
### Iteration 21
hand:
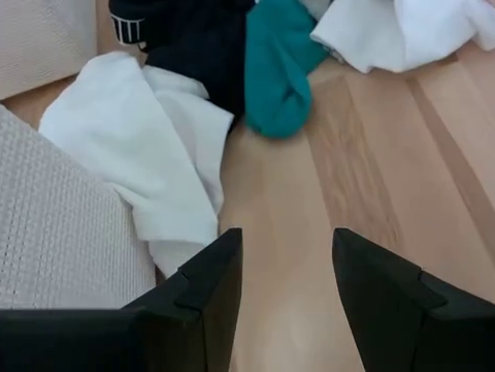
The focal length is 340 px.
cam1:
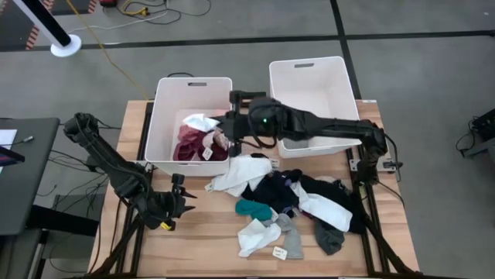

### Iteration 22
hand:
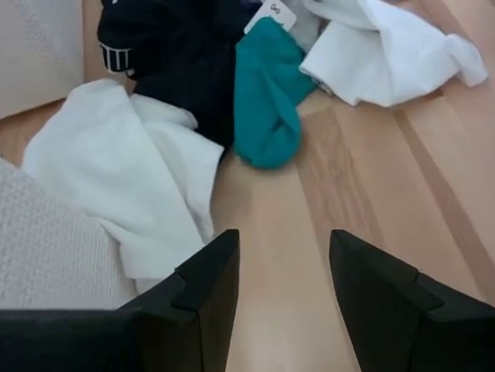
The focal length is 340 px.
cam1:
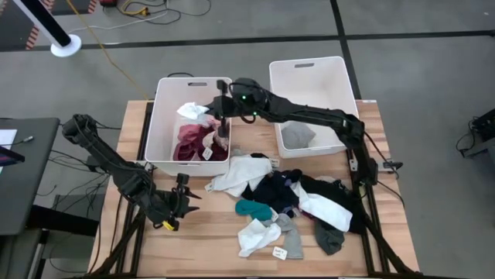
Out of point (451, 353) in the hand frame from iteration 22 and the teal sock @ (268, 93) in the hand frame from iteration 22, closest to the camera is point (451, 353) in the hand frame from iteration 22.
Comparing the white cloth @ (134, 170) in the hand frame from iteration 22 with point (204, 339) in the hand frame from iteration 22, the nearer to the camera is point (204, 339) in the hand frame from iteration 22.
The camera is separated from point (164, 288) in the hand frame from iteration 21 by 6.7 centimetres.
